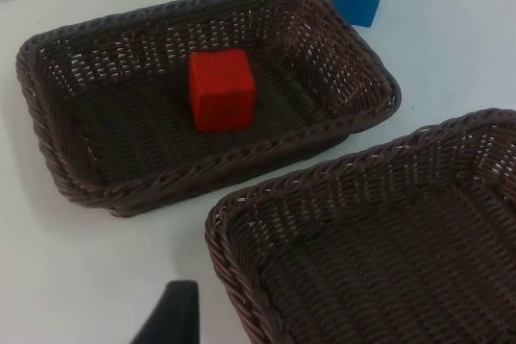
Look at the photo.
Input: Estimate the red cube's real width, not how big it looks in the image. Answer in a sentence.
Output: The true width of the red cube is 5.6cm.
